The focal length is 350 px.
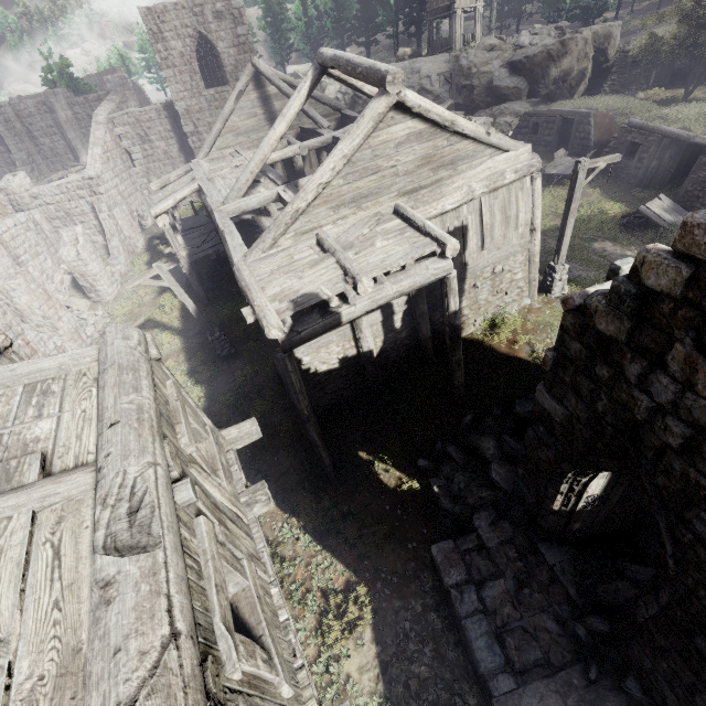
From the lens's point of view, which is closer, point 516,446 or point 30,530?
point 30,530

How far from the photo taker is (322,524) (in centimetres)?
1004

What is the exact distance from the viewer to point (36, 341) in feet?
53.6

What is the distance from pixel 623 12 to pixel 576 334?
76.4m

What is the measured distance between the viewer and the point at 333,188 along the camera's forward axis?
8.56 m

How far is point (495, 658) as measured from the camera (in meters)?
6.49

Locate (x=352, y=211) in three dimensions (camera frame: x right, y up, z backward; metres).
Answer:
(-0.01, 3.68, -9.17)

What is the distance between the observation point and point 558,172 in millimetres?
20188

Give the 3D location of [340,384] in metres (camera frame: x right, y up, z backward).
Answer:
(-0.43, -1.07, -11.96)

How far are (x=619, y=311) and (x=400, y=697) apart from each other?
8480 millimetres

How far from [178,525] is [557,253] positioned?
14.7m

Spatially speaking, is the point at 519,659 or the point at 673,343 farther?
the point at 519,659

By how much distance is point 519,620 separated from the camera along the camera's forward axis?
6906mm

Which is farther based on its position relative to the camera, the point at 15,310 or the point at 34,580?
the point at 15,310

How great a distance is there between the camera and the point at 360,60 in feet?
27.2

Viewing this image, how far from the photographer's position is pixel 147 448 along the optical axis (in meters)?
3.11

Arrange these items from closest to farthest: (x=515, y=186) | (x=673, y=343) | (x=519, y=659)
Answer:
(x=673, y=343), (x=519, y=659), (x=515, y=186)

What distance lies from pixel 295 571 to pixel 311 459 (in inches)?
123

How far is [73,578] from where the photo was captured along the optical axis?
100 inches

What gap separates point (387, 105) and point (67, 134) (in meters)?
33.1

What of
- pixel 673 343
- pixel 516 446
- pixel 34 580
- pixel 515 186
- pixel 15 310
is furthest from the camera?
pixel 15 310

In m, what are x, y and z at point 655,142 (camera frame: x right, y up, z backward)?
(15.44, 10.72, -18.00)

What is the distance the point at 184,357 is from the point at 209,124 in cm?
1825
